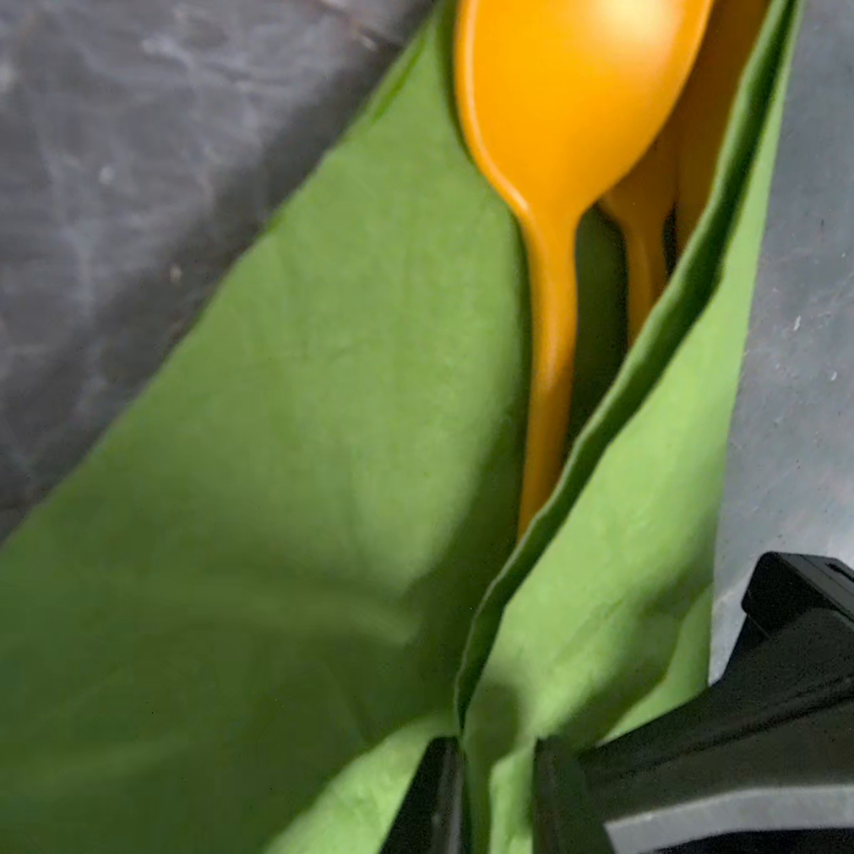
> Along the gripper's pointing direction, how far is the fingertip plane from the spoon @ [578, 33]? Roughly is fine. Spell it out.
one inch
> In the wrist camera image, what side-to-side and up-down translation aligns the tool tip with the spoon @ [578, 33]? Roughly is fine. Spell it out.
right: zero inches, up: four inches
